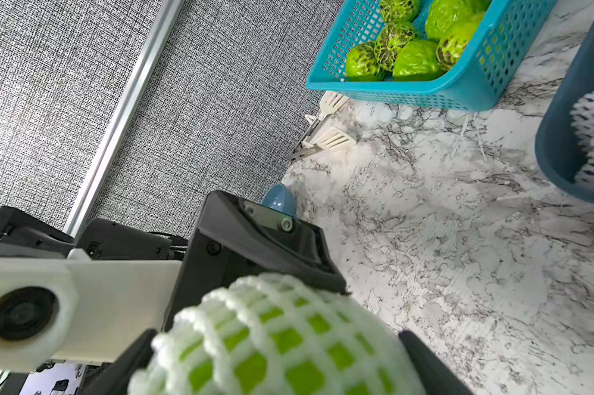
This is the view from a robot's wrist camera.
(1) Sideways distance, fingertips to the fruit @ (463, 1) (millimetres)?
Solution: right by 222 mm
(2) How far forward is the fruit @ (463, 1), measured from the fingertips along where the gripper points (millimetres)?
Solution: roughly 362 mm
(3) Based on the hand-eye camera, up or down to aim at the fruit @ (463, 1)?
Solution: up
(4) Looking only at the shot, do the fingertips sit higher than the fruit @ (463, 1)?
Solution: no
